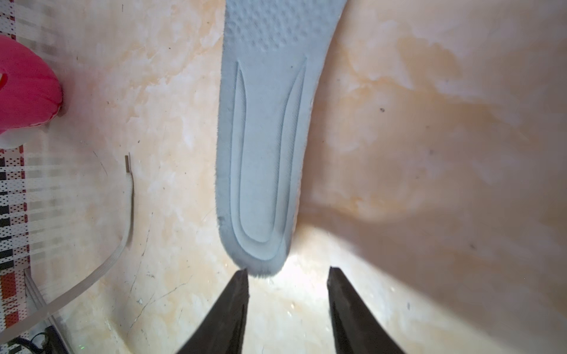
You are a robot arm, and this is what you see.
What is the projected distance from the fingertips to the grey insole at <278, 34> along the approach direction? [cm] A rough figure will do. 7cm in the pointing direction.
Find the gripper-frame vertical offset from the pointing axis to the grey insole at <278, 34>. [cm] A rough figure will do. Move 10cm up.
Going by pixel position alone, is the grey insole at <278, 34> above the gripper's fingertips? Yes.
